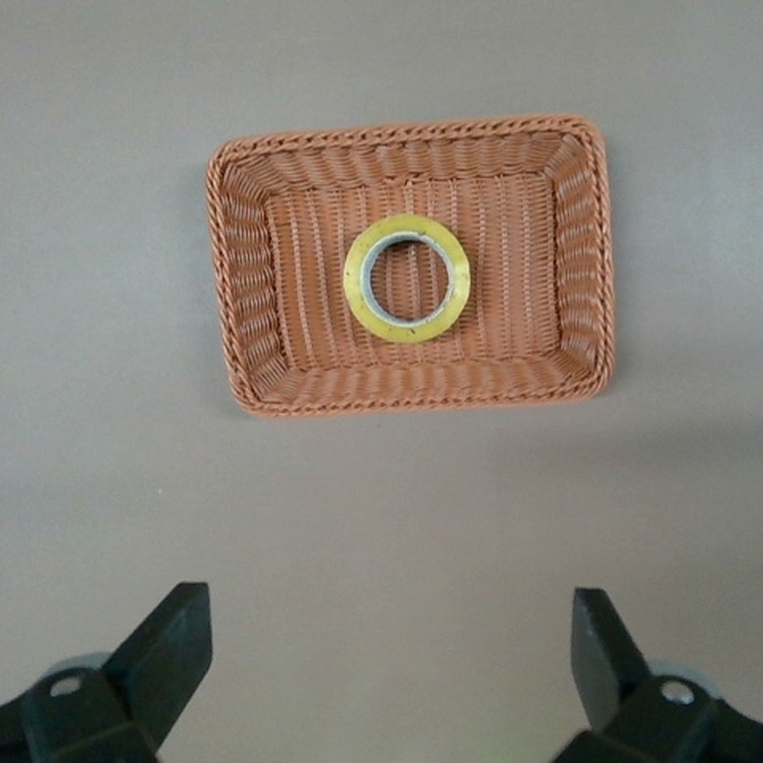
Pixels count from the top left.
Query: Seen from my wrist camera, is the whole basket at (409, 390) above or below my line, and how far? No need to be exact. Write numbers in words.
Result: up by twenty-five millimetres
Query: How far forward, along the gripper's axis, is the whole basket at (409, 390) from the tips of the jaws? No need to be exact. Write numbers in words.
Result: four hundred eleven millimetres
